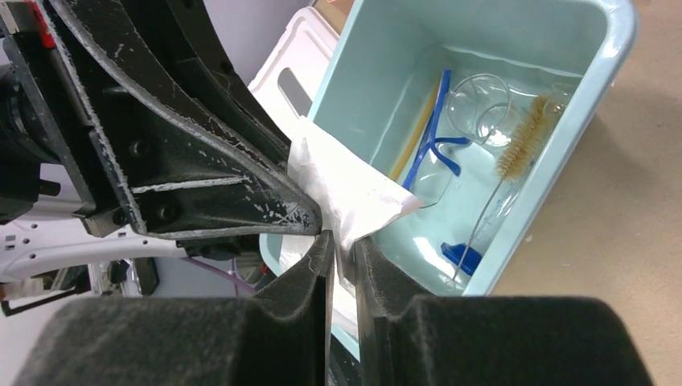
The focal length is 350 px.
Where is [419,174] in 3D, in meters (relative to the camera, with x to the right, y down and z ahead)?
(0.083, -0.029, 0.407)

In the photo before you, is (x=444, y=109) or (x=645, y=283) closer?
(x=645, y=283)

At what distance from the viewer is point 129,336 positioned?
32 mm

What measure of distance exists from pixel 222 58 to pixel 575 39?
0.754 feet

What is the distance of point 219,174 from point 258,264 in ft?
1.43

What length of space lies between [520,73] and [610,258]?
18.2cm

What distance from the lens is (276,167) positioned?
136mm

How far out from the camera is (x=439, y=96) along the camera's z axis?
14.08 inches

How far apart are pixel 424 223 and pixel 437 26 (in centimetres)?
20.3

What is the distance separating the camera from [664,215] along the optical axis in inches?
10.76

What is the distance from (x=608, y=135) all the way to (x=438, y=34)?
0.18 meters

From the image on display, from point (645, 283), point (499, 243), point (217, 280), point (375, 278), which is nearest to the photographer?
point (375, 278)

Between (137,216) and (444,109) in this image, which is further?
(444,109)

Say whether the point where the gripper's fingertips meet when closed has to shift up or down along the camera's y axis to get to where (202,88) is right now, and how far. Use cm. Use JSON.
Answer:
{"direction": "up", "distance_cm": 6.2}

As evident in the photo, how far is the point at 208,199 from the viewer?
0.15m

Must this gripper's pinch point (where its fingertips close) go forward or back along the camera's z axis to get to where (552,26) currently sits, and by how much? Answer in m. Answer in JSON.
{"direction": "forward", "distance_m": 0.085}

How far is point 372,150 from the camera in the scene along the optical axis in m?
0.38

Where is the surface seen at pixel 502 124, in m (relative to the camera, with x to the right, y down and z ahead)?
(0.156, -0.075, 0.350)

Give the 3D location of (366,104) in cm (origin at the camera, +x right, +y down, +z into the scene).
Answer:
(1.9, -9.5, 35.3)

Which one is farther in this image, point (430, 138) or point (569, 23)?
point (430, 138)

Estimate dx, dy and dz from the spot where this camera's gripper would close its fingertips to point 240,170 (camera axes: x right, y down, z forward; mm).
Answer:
(-40, -26, -15)

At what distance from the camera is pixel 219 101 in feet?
0.48

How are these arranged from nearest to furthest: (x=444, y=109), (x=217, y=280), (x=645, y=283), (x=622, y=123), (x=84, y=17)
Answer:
(x=84, y=17)
(x=645, y=283)
(x=622, y=123)
(x=444, y=109)
(x=217, y=280)

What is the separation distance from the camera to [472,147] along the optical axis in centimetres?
37.0

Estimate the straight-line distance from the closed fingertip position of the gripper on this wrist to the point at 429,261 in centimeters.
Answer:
25.9

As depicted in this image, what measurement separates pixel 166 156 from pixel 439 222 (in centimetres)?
30.1

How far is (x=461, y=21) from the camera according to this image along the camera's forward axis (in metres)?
0.30
